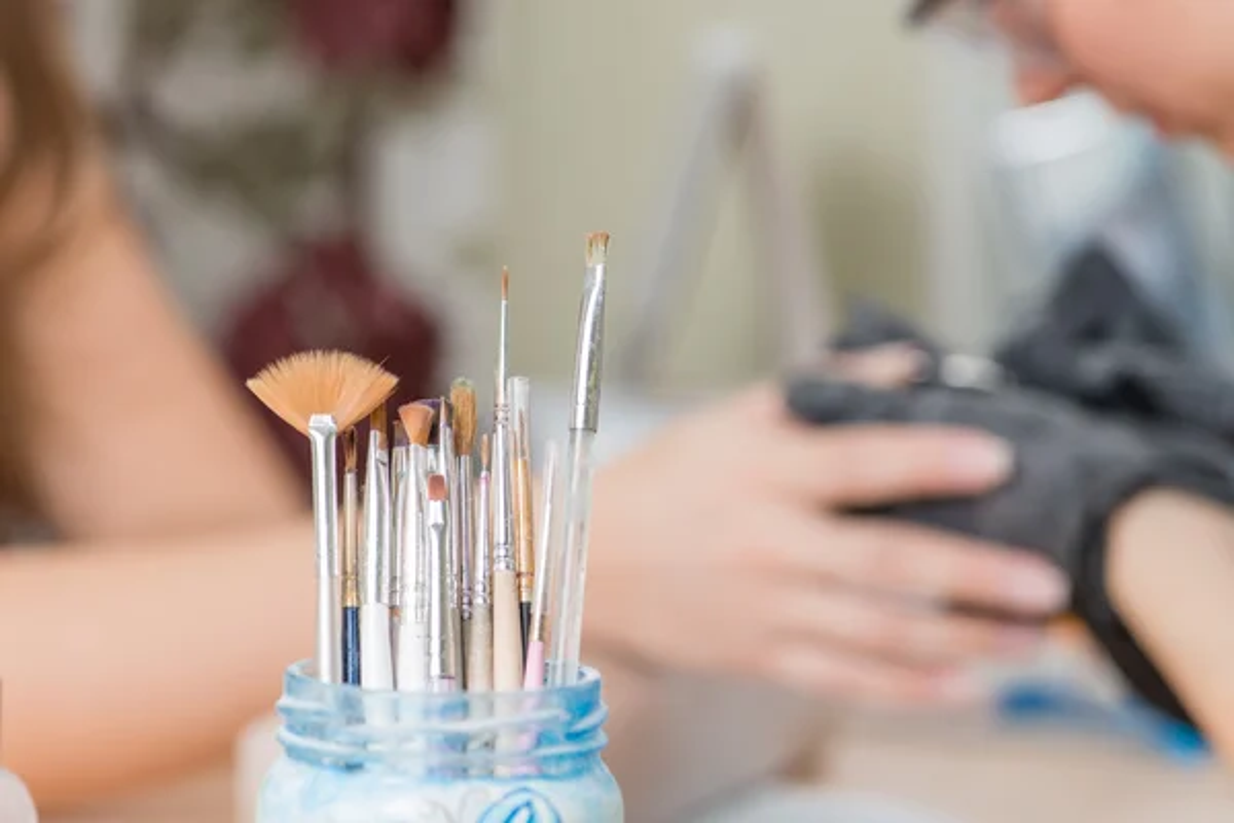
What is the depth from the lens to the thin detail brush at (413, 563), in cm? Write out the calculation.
Edges: (417, 401), (413, 690)
True size across the line of sight ≈ 5.8 cm
Apparent size = √((417 − 413)² + (690 − 401)²) = 289 px
Focal length ≈ 3250 px
Depth = focal length × true size ÷ apparent size = 3250 × 5.8 ÷ 289 = 65.2 cm
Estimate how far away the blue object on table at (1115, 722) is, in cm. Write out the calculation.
Edges: (997, 697), (1206, 742)
True size across the line of sight ≈ 8.7 cm
Apparent size = √((1206 − 997)² + (742 − 697)²) = 214 px
Depth = focal length × true size ÷ apparent size = 3250 × 8.7 ÷ 214 = 132.1 cm
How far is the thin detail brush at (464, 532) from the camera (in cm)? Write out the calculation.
Edges: (458, 378), (468, 684)
True size across the line of sight ≈ 6.2 cm
Apparent size = √((468 − 458)² + (684 − 378)²) = 306 px
Depth = focal length × true size ÷ apparent size = 3250 × 6.2 ÷ 306 = 65.8 cm
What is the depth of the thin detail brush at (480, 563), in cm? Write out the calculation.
Edges: (481, 437), (481, 692)
True size across the line of sight ≈ 5.1 cm
Apparent size = 692 − 437 = 255 px
Depth = focal length × true size ÷ apparent size = 3250 × 5.1 ÷ 255 = 65.0 cm
